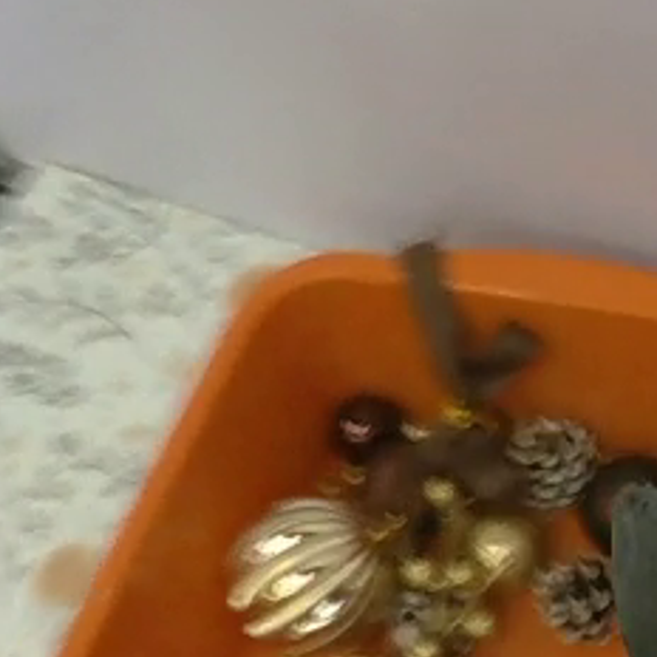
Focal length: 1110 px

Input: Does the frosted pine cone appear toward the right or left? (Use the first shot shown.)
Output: right
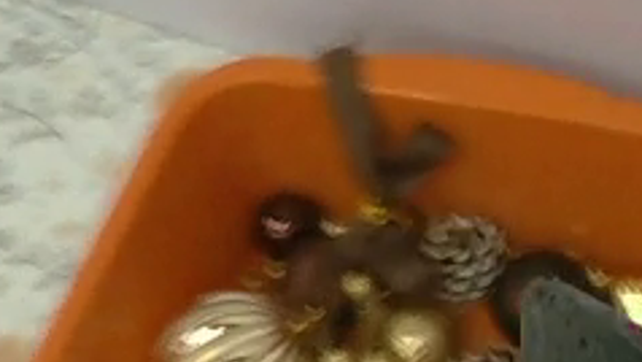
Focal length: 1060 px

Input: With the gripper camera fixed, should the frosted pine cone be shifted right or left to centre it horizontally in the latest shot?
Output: left
